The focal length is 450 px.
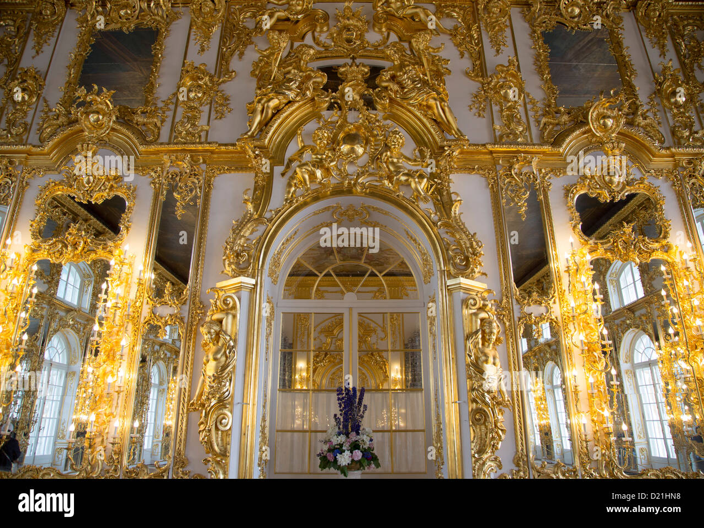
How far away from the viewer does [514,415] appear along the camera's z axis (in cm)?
537

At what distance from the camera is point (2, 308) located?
228 inches

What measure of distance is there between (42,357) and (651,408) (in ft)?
24.4

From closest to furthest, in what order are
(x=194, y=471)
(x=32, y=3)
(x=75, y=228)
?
1. (x=194, y=471)
2. (x=75, y=228)
3. (x=32, y=3)

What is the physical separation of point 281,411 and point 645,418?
452 centimetres

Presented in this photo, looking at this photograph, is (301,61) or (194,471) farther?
(301,61)

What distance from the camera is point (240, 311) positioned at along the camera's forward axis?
222 inches

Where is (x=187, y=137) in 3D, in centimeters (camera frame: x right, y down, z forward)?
(-239, -184, 658)

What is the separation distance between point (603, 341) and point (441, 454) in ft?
8.00

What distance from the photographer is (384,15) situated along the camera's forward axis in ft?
23.7

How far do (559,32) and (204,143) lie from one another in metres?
5.93

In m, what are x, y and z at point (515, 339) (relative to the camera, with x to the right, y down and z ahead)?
(2.03, 0.94, 5.66)

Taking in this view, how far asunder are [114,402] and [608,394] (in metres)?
5.90

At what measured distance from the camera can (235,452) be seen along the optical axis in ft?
17.2

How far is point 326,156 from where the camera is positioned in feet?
21.1

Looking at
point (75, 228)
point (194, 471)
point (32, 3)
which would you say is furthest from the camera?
point (32, 3)

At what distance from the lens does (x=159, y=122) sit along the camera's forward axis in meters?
6.70

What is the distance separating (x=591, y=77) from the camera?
7.10 m

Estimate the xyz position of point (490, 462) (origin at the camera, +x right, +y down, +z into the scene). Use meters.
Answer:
(1.56, 2.25, 5.15)

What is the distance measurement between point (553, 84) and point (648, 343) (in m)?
4.02

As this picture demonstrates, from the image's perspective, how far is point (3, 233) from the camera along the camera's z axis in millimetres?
6079

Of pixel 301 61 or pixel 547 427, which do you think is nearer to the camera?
pixel 547 427
